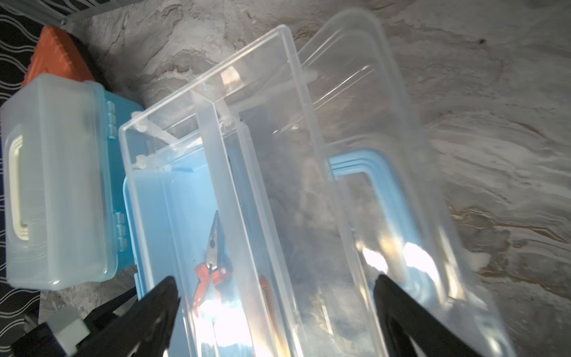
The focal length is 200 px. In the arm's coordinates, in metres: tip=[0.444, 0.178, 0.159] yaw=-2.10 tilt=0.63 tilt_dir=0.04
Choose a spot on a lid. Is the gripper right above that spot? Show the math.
Lid: at (60, 243)
Going straight down, the gripper lands at: (325, 230)
Offset right in the image ≈ -0.307 m
Offset up in the image ≈ -0.021 m
Image right, in the arm's axes = (cos(yaw), sin(yaw)) = (cos(-2.10), sin(-2.10)) = (-0.505, -0.863)
Image up, in the arm's axes = (-sin(yaw), cos(yaw)) = (0.863, -0.505)
Move = offset right × image right + offset up × image up = -0.307 × (-0.505, -0.863) + (-0.021) × (0.863, -0.505) = (0.137, 0.276) m
Target = tip + move = (0.444, 0.178) + (0.137, 0.276) = (0.581, 0.454) m
Distance to move = √(0.137² + 0.276²) = 0.308 m
Lined up (within 0.02 m)? 0.308 ≥ 0.02, so no
